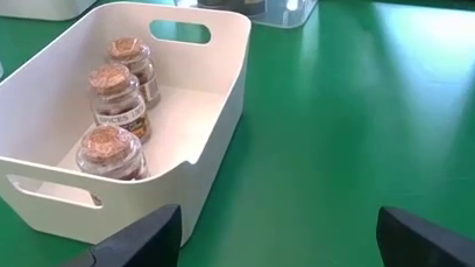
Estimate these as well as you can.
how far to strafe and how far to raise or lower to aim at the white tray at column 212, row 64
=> 3.5 cm left and 2.1 cm up in the end effector's frame.
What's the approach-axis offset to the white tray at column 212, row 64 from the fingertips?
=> Approximately 25.0 cm.
